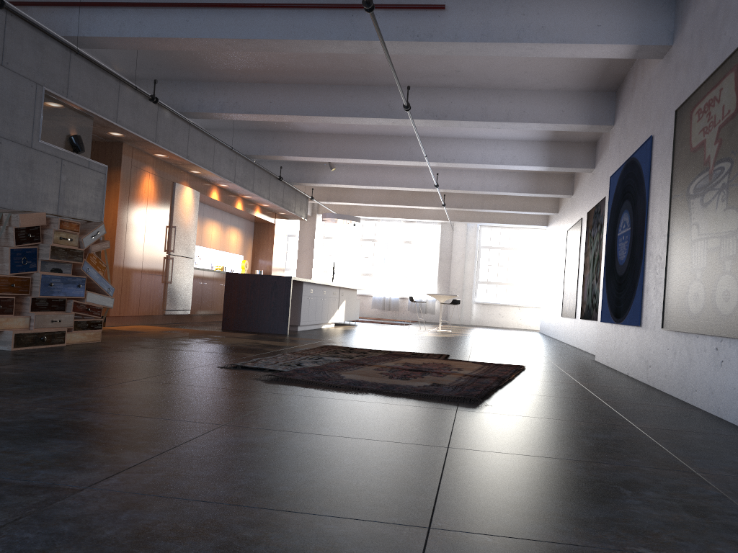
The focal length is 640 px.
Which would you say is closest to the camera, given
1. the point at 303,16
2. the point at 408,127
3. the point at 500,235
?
the point at 303,16

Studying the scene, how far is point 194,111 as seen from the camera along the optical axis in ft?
33.5

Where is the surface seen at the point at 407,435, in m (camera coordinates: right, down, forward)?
(0.06, 0.73, 3.18)

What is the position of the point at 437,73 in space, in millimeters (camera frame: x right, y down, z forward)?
(583, -3106, 9141)

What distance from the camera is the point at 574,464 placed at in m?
2.84

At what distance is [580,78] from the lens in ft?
29.2

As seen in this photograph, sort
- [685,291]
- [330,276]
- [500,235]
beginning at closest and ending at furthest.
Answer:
[685,291] < [330,276] < [500,235]

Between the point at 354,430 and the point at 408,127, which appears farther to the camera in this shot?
the point at 408,127

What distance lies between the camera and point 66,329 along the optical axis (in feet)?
20.7

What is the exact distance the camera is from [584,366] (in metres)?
8.32

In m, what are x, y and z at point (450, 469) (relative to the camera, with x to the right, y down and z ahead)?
(0.22, 0.73, 2.60)

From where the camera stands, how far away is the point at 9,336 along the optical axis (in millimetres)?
5593

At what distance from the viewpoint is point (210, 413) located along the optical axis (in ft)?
11.1

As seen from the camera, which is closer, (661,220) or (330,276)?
(661,220)

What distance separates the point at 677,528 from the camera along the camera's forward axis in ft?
6.74

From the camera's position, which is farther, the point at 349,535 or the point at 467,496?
the point at 467,496

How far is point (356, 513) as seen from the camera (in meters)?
1.97

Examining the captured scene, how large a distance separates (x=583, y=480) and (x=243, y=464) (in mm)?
1344

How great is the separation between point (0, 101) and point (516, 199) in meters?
13.9

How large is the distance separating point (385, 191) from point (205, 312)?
771 centimetres

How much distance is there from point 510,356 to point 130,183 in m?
6.20

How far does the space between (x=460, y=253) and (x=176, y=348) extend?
57.9 feet

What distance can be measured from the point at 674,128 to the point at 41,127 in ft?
21.6
